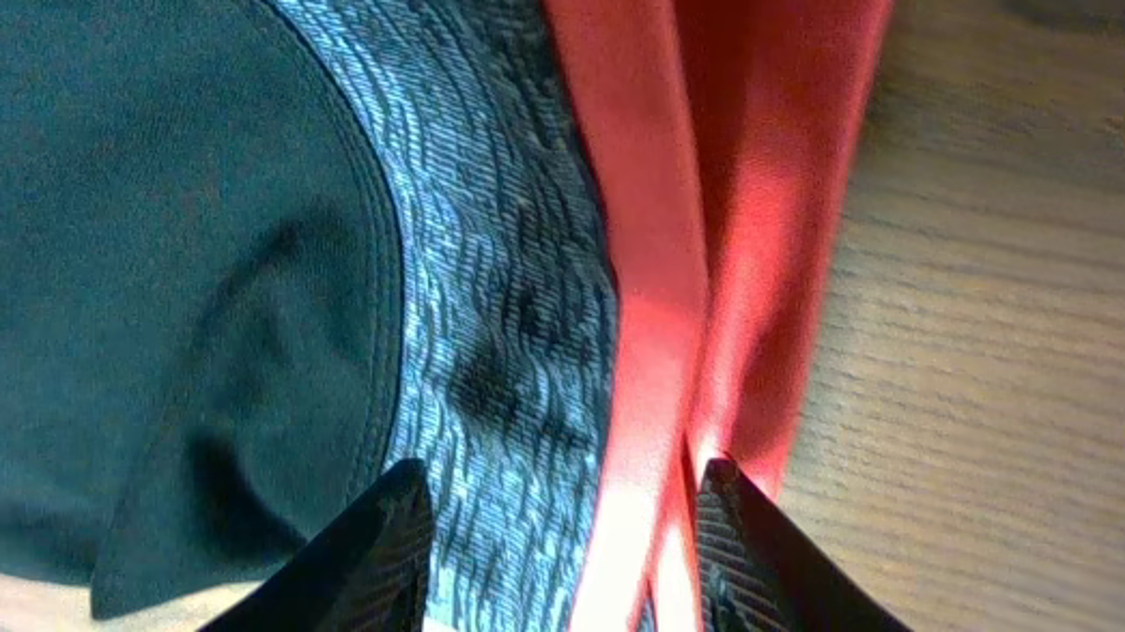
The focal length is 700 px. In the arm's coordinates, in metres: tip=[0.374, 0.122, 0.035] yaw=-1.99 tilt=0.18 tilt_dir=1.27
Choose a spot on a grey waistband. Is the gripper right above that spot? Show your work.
Grey waistband: at (508, 243)
Going straight down, the gripper lands at: (601, 364)
Offset right in the picture ≈ -0.019 m
Offset up in the picture ≈ 0.019 m
Picture right, in the arm's axes = (cos(yaw), sin(yaw)) = (cos(-1.99), sin(-1.99)) = (-0.407, -0.913)
Picture up, in the arm's axes = (-sin(yaw), cos(yaw)) = (0.913, -0.407)
Move = offset right * picture right + offset up * picture up = -0.019 * (-0.407, -0.913) + 0.019 * (0.913, -0.407) = (0.025, 0.010) m
Target = tip + move = (0.374, 0.122) + (0.025, 0.010) = (0.399, 0.132) m
Length of the move = sqrt(0.025^2 + 0.010^2) = 0.027 m
Lined up (within 0.02 m)? 0.027 >= 0.02, so no
